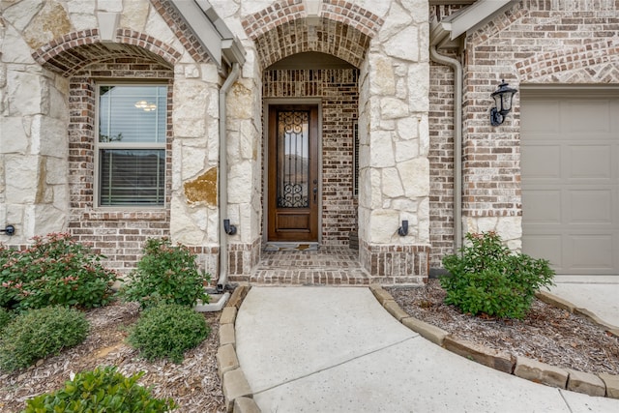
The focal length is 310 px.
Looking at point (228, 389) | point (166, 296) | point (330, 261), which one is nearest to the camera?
point (228, 389)

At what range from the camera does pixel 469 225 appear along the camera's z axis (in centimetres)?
354

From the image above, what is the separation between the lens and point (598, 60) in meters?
3.57

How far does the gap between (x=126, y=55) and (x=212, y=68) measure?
3.82 feet

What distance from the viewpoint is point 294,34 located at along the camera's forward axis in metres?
3.56

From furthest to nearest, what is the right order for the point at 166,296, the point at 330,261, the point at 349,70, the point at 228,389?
the point at 349,70 > the point at 330,261 > the point at 166,296 > the point at 228,389

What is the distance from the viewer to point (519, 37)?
3.57 m

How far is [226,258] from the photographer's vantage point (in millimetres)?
3309

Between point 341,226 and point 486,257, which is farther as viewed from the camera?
point 341,226

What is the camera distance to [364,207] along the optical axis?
3.73m

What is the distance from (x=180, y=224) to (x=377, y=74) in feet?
8.75

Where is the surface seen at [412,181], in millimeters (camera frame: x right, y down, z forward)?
(1126, -275, 3344)

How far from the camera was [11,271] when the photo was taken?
2.56 metres

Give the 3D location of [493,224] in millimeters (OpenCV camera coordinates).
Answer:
(2141, 214, 3553)

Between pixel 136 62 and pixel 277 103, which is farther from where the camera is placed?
pixel 277 103

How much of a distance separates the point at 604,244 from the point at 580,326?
2023mm

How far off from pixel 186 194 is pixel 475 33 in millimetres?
3747

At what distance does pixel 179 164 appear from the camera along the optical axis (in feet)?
10.5

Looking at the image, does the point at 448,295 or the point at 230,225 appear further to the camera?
the point at 230,225

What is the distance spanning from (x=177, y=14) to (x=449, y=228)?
3844mm

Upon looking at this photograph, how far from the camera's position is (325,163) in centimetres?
501

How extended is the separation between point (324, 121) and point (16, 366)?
14.5ft

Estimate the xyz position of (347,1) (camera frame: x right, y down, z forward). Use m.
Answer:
(0.41, -2.20, 3.28)
